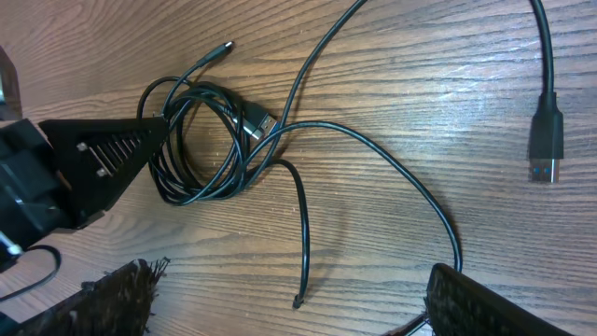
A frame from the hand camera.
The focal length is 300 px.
### What's the fingertip-to-target distance if the target is the plug at pixel column 546, row 141? Measure in centimeters.
16.7 cm.

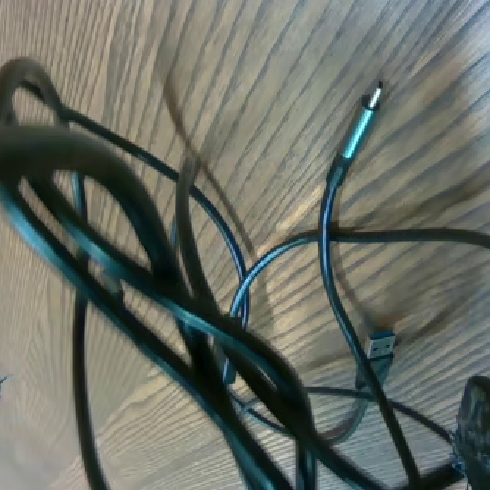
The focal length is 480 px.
### What's the fingertip-to-target distance if the target is the plug at pixel column 379, row 349? Measure in centimeters.
15.1 cm.

